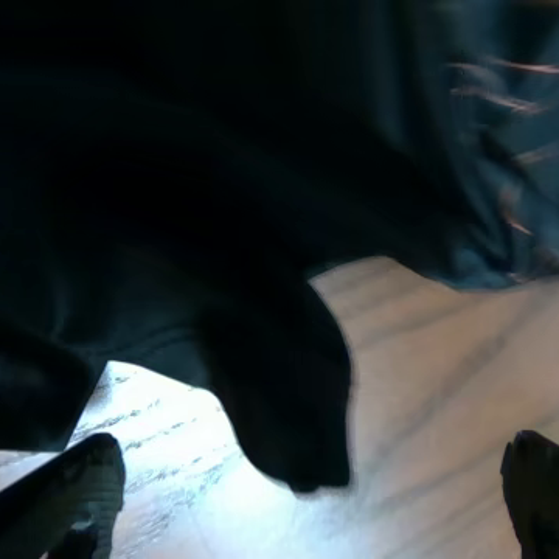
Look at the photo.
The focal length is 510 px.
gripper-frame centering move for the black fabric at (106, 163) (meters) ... left: 0.036; up: 0.052
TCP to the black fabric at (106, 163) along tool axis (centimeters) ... 1.8
